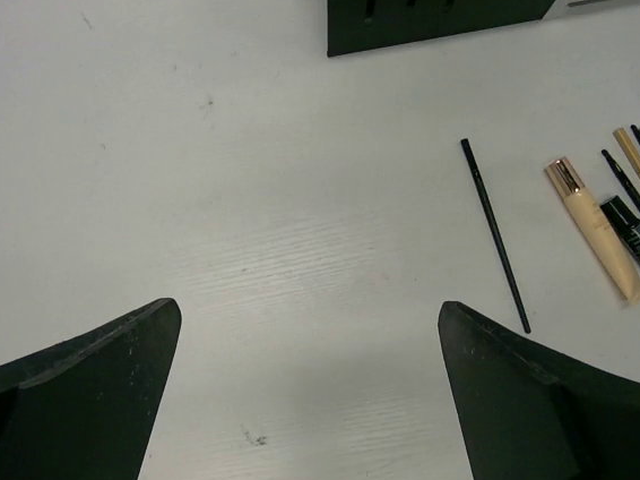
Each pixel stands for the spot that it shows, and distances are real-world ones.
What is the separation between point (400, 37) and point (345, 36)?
0.050 metres

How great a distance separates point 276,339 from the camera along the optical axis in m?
0.341

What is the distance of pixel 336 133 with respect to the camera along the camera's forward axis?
0.368 m

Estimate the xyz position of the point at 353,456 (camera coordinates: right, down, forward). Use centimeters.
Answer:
(2.5, 16.3, 32.4)

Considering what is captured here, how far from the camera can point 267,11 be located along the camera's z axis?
38.8 centimetres

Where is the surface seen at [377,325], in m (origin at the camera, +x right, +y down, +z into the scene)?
(0.044, 0.066, 0.341)

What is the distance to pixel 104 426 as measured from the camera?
0.099 meters

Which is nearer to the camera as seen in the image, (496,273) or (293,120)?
(496,273)

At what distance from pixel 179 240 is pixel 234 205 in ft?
0.172

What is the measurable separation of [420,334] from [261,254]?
139mm

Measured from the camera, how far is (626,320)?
0.337 m

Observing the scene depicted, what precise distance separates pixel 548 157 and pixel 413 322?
17.6 cm

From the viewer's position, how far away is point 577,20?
1.249 ft

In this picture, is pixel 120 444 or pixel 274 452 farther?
pixel 274 452

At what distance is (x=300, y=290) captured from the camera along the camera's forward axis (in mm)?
347

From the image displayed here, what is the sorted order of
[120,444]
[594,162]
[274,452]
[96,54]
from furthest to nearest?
[96,54] > [594,162] > [274,452] > [120,444]

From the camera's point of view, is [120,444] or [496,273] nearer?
[120,444]

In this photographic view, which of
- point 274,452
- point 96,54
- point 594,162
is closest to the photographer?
point 274,452

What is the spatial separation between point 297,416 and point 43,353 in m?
0.264

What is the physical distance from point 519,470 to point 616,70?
0.402 m

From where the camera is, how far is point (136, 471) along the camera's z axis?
116 millimetres

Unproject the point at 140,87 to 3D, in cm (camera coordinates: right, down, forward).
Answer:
(-15.2, -12.9, 37.9)

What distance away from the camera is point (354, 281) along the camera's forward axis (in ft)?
1.138
